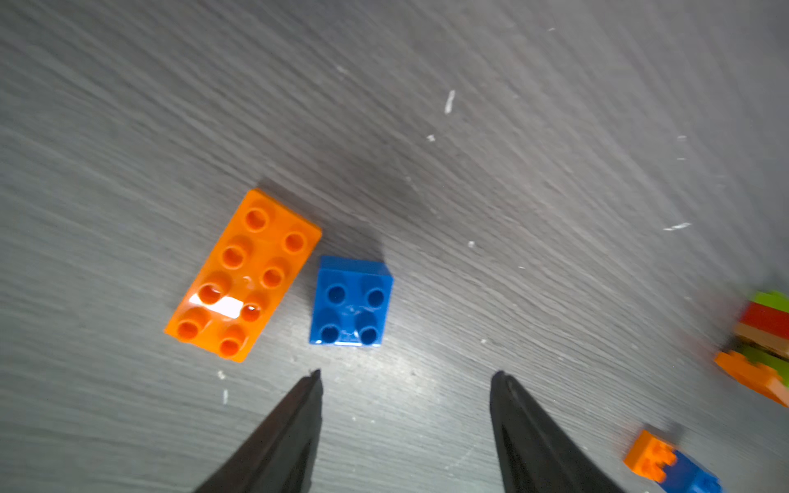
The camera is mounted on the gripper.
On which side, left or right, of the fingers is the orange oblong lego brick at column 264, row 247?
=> left
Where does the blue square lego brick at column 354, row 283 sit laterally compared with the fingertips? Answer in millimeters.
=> left: 19 millimeters
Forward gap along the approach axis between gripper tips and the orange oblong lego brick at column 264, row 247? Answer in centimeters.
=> 3.4 centimeters
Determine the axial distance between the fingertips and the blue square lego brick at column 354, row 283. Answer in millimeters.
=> 31 millimeters
